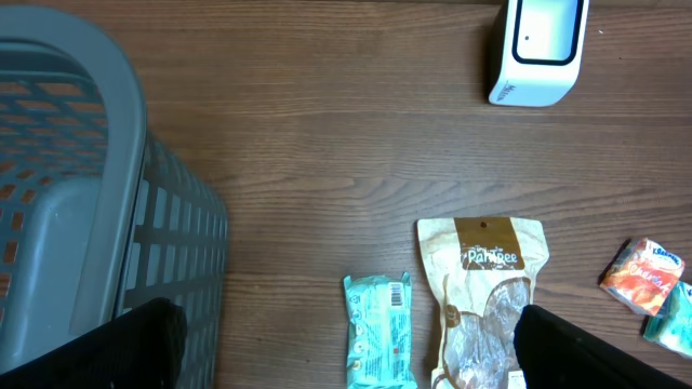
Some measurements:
By my estimate, the spot at column 171, row 333 is 94 mm from the camera.
By my estimate, the spot at column 357, row 34 is 477 mm from the camera.
By my estimate, the spot at column 665, row 187 is 436 mm from the camera.
By my estimate, the spot at column 115, row 116 is 134 mm from the camera.
By my estimate, the spot at column 175, row 273 is 249 mm from the camera.
By my estimate, the spot at column 267, row 365 is 404 mm from the camera.
